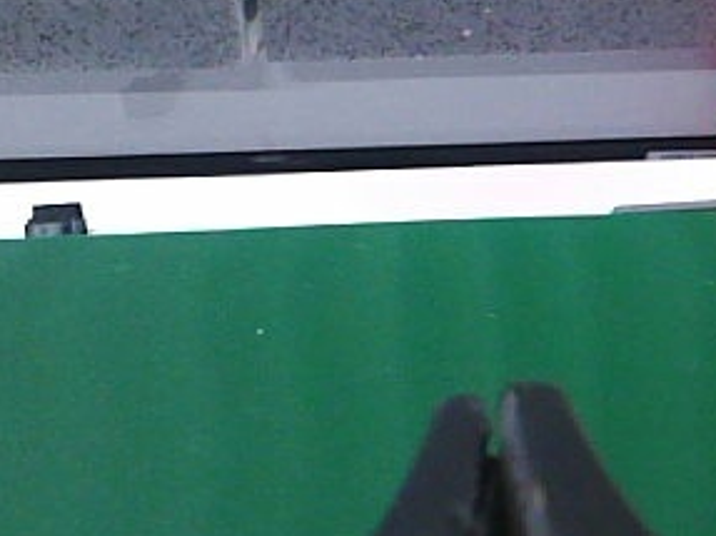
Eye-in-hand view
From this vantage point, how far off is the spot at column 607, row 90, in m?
0.547

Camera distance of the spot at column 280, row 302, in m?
0.355

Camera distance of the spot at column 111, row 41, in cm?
54.4

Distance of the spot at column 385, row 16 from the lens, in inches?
20.7

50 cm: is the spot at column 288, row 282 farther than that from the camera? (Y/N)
N

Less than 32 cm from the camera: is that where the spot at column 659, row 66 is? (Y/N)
N

